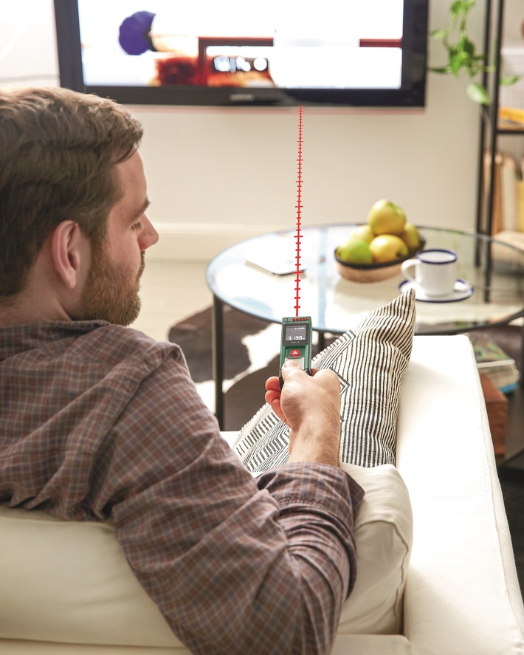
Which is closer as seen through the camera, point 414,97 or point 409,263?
point 409,263

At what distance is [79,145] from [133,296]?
19 cm

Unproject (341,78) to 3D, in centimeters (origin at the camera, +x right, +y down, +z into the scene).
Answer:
(33, -103, 359)

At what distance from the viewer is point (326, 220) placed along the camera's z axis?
13.0 ft

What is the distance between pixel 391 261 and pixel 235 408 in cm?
59

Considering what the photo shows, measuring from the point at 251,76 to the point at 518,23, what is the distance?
1109 millimetres

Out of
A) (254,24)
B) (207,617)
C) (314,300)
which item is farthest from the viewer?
(254,24)

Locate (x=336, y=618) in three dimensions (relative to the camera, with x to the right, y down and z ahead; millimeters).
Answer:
(69, 272, 810)

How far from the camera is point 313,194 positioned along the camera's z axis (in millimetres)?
3908

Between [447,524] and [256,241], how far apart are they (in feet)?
5.99

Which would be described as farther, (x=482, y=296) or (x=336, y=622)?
(x=482, y=296)

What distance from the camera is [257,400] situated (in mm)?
2432

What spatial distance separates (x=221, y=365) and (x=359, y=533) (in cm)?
154

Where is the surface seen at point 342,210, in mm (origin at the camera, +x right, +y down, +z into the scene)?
(366, -531, 3924)

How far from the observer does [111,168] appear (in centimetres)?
96

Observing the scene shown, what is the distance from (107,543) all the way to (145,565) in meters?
0.06

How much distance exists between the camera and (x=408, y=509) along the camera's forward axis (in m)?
0.90

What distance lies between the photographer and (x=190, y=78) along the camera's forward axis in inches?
144

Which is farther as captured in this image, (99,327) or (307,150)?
(307,150)

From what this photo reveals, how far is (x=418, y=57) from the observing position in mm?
3521

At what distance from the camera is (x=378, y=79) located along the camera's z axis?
3578mm

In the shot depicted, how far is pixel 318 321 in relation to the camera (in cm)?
213

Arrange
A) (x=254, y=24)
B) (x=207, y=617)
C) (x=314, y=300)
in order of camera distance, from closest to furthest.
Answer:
(x=207, y=617) < (x=314, y=300) < (x=254, y=24)
